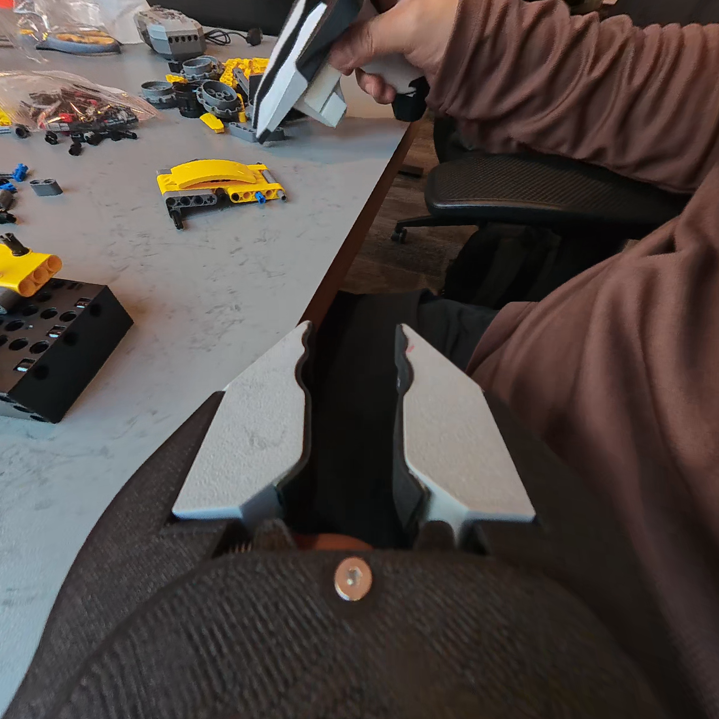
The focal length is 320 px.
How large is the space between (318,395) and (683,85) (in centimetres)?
33.2

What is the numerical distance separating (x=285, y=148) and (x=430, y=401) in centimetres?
29.3

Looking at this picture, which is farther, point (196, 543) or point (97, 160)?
point (97, 160)

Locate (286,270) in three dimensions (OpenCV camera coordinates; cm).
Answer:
(-4.4, -5.3, 18.9)

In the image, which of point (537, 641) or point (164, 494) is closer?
point (537, 641)

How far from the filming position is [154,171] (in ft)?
0.809

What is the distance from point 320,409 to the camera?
23.3 cm

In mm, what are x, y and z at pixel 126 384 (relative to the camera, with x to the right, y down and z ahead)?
(-103, 11, 139)

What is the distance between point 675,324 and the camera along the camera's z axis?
129 mm

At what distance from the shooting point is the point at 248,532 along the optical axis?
6.5cm

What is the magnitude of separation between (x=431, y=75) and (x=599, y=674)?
0.346m

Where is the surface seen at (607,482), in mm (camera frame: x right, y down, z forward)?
(93, 46, 121)

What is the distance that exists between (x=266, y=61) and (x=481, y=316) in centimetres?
41.2

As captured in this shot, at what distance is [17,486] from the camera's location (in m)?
0.113

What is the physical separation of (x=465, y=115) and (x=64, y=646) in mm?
348

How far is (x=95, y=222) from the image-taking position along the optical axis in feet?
0.671

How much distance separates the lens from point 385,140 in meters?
0.306

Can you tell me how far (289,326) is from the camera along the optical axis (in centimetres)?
16.4

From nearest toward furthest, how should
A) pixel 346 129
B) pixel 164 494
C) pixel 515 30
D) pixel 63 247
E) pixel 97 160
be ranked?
pixel 164 494, pixel 63 247, pixel 515 30, pixel 97 160, pixel 346 129

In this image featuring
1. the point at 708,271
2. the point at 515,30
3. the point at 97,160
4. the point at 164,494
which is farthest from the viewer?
the point at 97,160

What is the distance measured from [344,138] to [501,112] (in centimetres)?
13.8

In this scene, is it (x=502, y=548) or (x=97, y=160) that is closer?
(x=502, y=548)

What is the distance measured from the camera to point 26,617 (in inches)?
3.67
